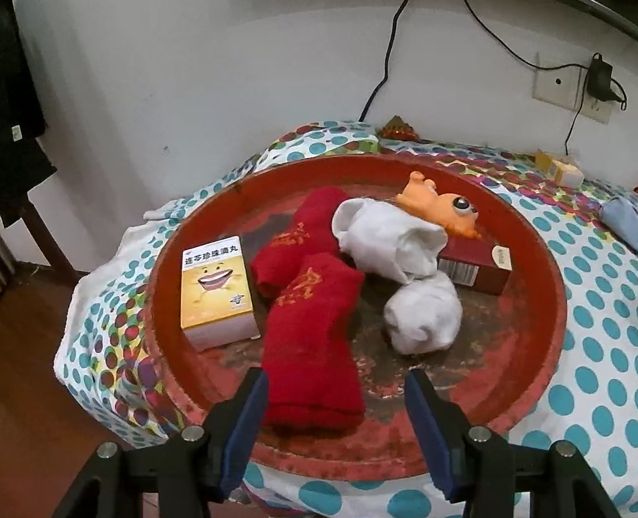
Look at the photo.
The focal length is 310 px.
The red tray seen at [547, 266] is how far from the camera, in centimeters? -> It's 18.6 cm away.
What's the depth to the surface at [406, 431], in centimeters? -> It's 14.7 cm away.
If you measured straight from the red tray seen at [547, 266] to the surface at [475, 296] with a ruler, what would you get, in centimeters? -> Just about 6.6 cm.
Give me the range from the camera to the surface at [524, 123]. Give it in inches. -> The camera is 15.6 in from the surface at [524, 123].
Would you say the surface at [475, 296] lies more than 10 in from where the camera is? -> No
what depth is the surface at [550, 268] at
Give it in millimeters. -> Looks like 183 mm.
